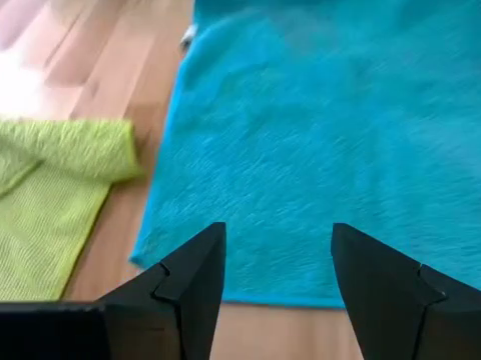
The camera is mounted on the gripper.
The lime green towel at pixel (24,173) would end up on which side, left or right, if the picture were turned through 180°?

right

After mirroring the image left-to-right, is the teal cloth at pixel (365,116) on the left or right side?

left

